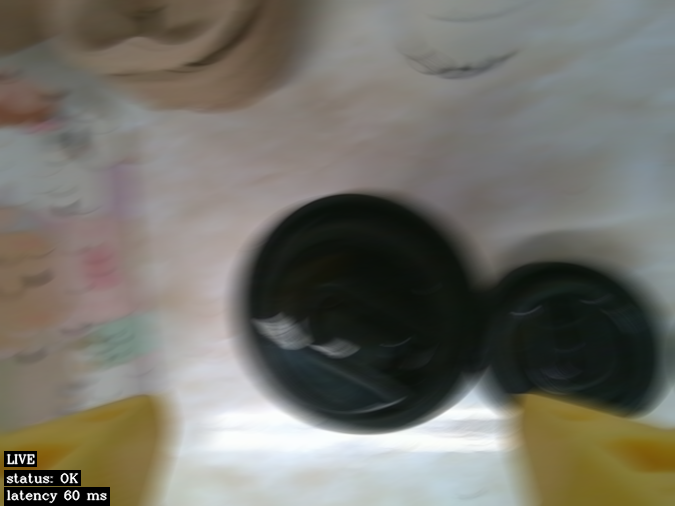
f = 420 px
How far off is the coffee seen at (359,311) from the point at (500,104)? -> ~18.1 centimeters
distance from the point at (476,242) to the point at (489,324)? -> ~6.2 centimeters
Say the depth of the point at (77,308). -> ~24.1 centimeters
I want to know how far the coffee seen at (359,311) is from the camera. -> ~13.5 centimeters
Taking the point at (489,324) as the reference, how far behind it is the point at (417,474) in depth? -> ~5.1 centimeters
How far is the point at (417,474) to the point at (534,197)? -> ~18.4 centimeters
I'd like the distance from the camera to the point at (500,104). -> ~24.8 centimeters
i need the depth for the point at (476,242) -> ~25.1 centimeters
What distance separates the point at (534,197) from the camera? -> ~24.4 centimeters
